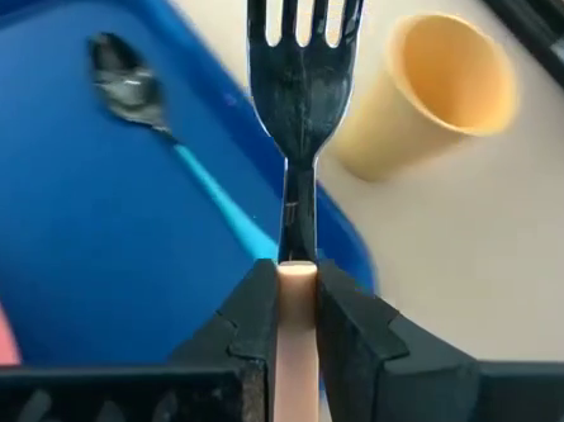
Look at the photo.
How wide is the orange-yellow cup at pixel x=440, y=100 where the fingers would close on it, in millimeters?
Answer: roughly 65 mm
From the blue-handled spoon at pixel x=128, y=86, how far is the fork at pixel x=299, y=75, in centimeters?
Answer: roughly 22.6 cm
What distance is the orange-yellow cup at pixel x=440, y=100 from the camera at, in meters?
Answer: roughly 0.272 m
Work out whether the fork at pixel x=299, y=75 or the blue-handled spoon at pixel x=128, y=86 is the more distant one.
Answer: the blue-handled spoon
